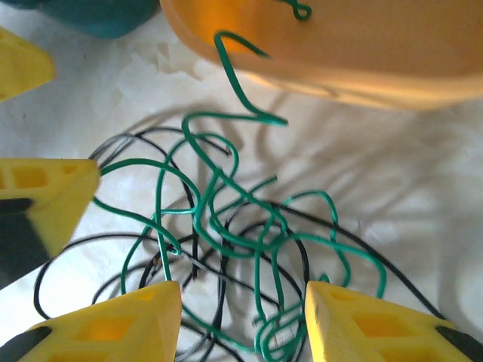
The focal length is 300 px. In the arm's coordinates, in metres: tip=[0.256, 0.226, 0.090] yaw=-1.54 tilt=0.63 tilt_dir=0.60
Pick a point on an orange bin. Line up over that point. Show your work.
Orange bin: at (400, 54)
Going straight down, the gripper lands at: (294, 255)
Offset right in the picture: about 0.057 m
Offset up in the picture: about 0.105 m
Picture right, in the arm's axes = (cos(yaw), sin(yaw)) = (cos(-1.54), sin(-1.54)) = (0.031, -1.000)
Picture up, in the arm's axes = (-sin(yaw), cos(yaw)) = (1.000, 0.031)
Move = offset right * picture right + offset up * picture up = 0.057 * (0.031, -1.000) + 0.105 * (1.000, 0.031) = (0.107, -0.054) m
Target = tip + move = (0.256, 0.226) + (0.107, -0.054) = (0.363, 0.172) m
Distance to move = sqrt(0.107^2 + (-0.054)^2) = 0.120 m
Lined up before the move (within 0.02 m)? 0.120 >= 0.02, so no
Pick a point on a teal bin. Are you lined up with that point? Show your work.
Teal bin: at (108, 19)
Going straight down, the gripper lands at: (294, 255)
Offset right in the picture: about -0.112 m
Offset up in the picture: about 0.151 m
Picture right, in the arm's axes = (cos(yaw), sin(yaw)) = (cos(-1.54), sin(-1.54)) = (0.031, -1.000)
Picture up, in the arm's axes = (-sin(yaw), cos(yaw)) = (1.000, 0.031)
Move = offset right * picture right + offset up * picture up = -0.112 * (0.031, -1.000) + 0.151 * (1.000, 0.031) = (0.148, 0.117) m
Target = tip + move = (0.256, 0.226) + (0.148, 0.117) = (0.404, 0.343) m
Distance to move = sqrt(0.148^2 + 0.117^2) = 0.189 m
Lined up (within 0.02 m)? 0.189 >= 0.02, so no
